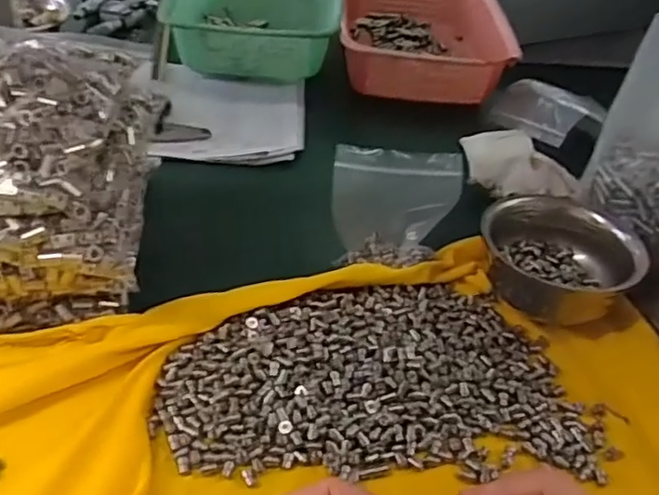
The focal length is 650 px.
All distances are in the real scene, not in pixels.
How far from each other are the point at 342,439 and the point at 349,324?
0.094 m

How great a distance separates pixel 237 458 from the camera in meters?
0.408

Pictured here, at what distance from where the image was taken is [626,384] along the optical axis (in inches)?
18.72

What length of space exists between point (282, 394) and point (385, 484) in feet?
0.291

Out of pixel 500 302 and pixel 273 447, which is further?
pixel 500 302

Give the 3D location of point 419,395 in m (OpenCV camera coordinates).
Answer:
(0.061, 0.101, 0.444)

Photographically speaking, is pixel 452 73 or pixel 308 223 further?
pixel 452 73

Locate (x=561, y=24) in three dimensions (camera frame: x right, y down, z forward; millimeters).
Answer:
(391, -375, 1100)

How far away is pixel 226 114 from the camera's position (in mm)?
741

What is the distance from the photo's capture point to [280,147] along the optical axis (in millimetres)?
688

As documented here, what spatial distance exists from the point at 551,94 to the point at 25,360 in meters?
0.568

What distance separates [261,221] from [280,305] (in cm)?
22.0

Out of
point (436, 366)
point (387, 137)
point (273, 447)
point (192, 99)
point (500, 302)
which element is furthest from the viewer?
point (387, 137)

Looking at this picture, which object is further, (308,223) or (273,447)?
(308,223)

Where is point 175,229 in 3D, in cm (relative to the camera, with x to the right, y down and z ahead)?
(-17.0, -2.0, 71.7)

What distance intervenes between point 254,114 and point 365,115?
0.180m

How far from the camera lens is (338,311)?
490 millimetres

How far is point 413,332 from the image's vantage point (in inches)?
18.98

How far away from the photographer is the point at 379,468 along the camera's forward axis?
0.412 meters

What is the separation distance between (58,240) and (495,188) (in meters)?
0.413

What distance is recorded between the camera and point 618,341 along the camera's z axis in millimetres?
488

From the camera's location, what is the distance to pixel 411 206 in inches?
19.81

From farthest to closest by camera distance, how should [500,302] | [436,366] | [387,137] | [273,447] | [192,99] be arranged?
[387,137], [192,99], [500,302], [436,366], [273,447]
